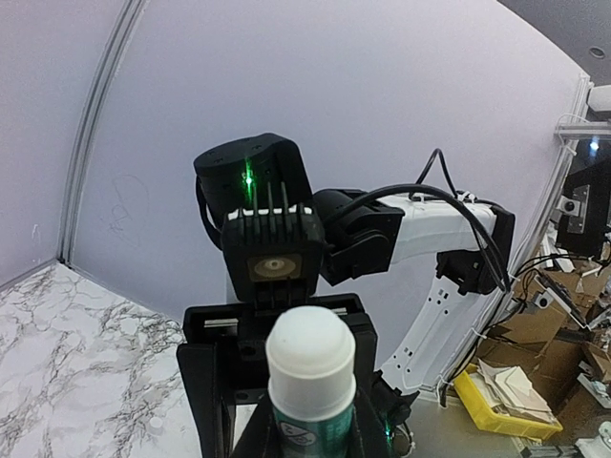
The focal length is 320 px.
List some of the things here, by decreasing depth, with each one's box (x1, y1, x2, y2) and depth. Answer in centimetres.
- brown cardboard box: [476, 339, 583, 410]; 206.1 cm
- brown cardboard box: [546, 261, 611, 308]; 199.1 cm
- brown cardboard box: [502, 302, 567, 344]; 195.1 cm
- white paper: [470, 373, 502, 408]; 63.8 cm
- yellow plastic tray: [453, 364, 563, 440]; 60.8 cm

